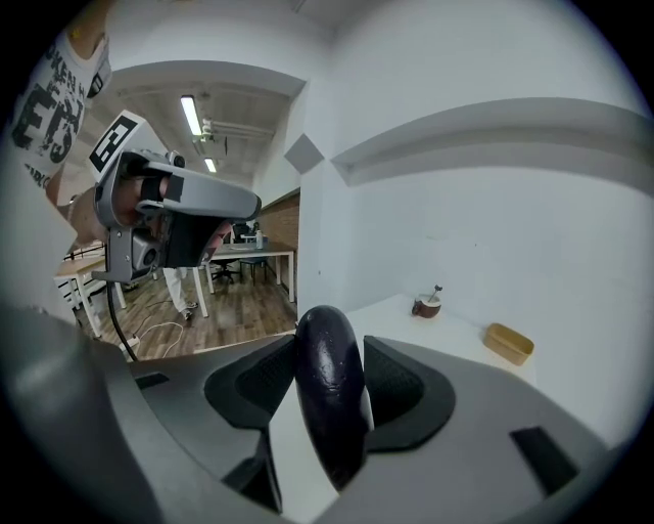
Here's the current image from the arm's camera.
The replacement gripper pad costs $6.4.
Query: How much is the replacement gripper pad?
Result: $6.4
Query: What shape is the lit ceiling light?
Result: A long, thin rectangle
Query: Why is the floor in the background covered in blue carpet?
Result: The floor isn't blue carpet; it has a brown wood look.
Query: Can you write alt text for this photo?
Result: A gripper holds a dark purple eggplant near a white table, with an office-like room behind.
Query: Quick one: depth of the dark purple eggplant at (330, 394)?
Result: approximately 7.9 centimeters
